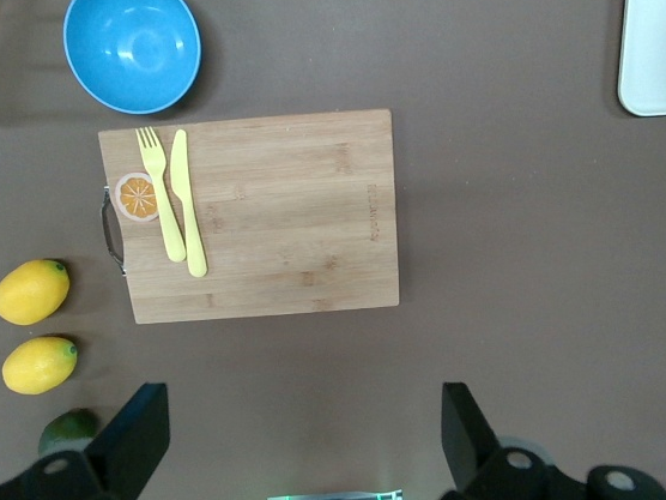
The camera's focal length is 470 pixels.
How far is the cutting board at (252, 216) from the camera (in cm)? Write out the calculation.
Real span ≈ 32.2 cm
Edges: (120, 226), (394, 207)
Span in the image = √((394 − 120)² + (226 − 207)²) = 275 px
Depth = focal length × real span ÷ span in the image = 470 × 32.2 ÷ 275 = 55.0 cm
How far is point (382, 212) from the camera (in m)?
0.546
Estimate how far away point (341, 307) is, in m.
0.574
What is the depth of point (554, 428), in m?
0.634
